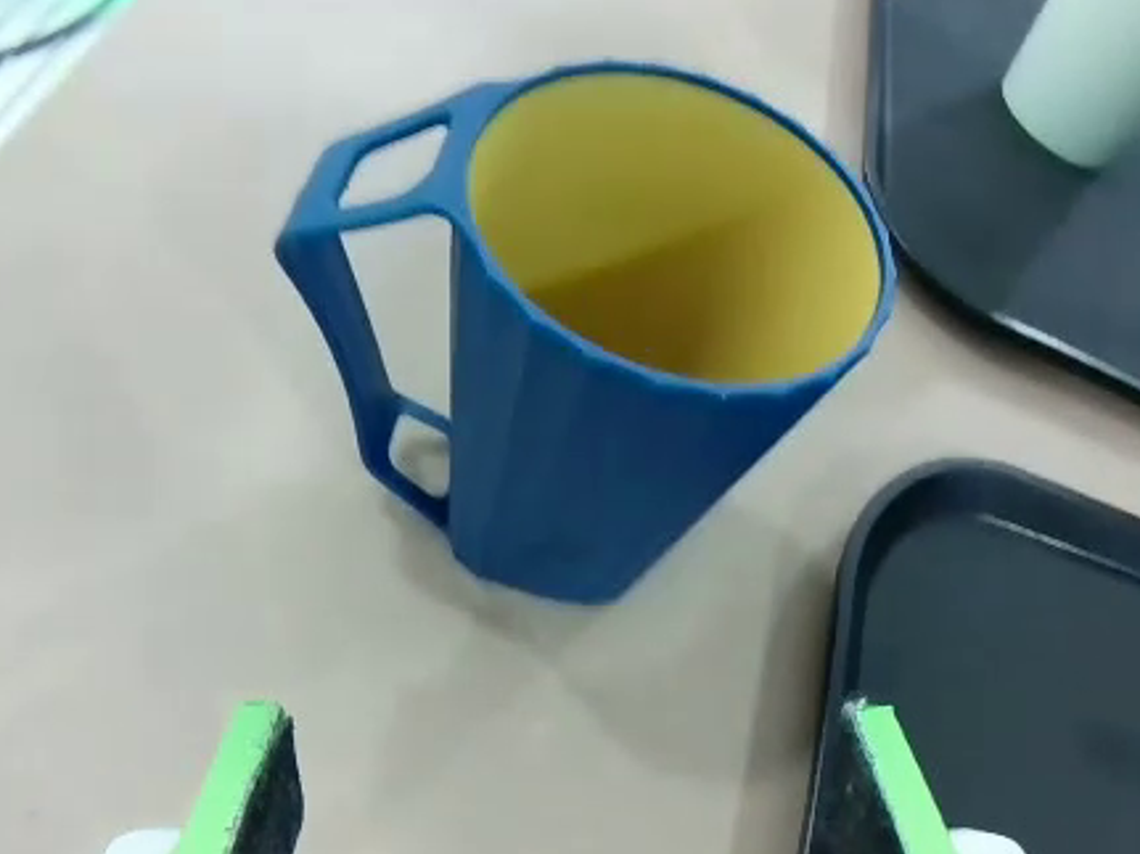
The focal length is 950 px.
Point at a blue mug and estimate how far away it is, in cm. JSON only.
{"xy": [675, 271], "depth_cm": 21.4}
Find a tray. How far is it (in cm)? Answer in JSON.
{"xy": [1128, 701], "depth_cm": 26.4}
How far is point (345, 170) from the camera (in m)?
0.168
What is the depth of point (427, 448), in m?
0.260
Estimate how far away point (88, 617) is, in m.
0.217
